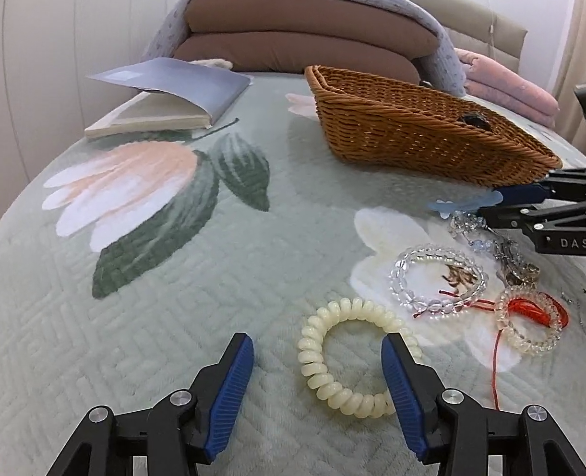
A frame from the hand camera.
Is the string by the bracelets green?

No, the string is red.

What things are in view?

Beaded bracelets, a basket, a book, cushions, floral fabric and gripper fingers.

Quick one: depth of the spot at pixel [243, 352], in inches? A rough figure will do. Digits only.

4

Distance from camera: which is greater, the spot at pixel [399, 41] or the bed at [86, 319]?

spot at pixel [399, 41]

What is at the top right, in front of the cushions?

It is a brown woven basket.

